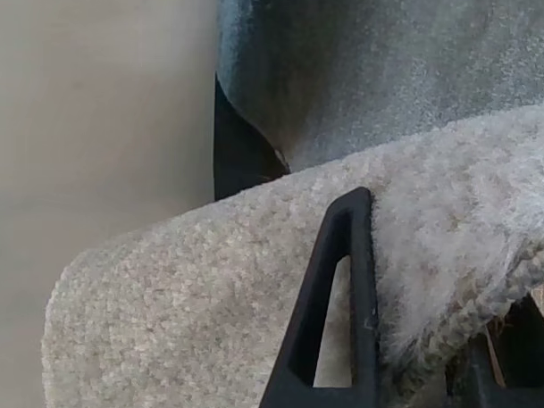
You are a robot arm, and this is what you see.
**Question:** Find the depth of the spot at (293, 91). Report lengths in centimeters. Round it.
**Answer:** 54 cm

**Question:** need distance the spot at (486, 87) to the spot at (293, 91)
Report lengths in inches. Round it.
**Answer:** 9 in

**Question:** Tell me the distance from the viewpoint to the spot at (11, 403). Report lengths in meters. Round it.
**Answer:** 0.39 m

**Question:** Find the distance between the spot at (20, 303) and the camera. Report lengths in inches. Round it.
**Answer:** 13 in

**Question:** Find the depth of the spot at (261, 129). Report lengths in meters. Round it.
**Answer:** 0.62 m

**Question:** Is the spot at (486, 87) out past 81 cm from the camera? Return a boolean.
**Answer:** False

